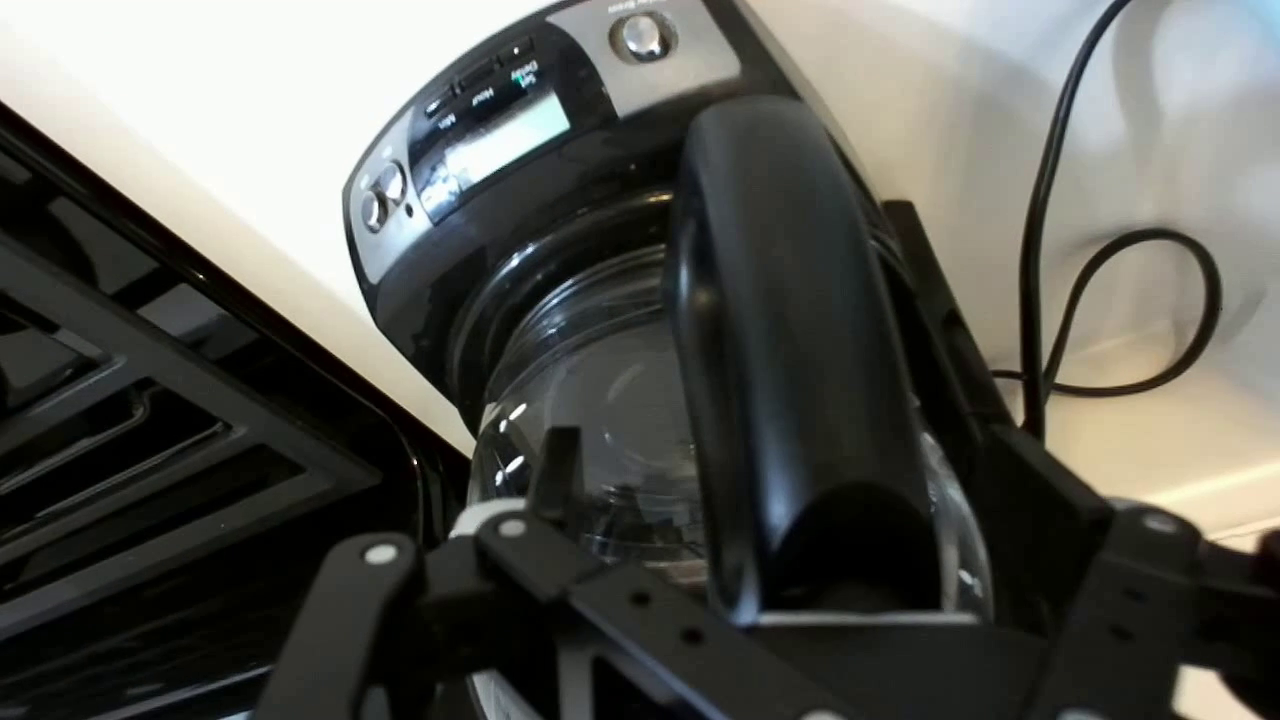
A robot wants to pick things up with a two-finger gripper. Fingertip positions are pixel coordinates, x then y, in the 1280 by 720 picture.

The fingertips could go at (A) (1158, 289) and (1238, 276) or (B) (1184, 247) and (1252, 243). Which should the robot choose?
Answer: A

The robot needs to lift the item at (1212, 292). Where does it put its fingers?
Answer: [[1153, 295], [1227, 288]]

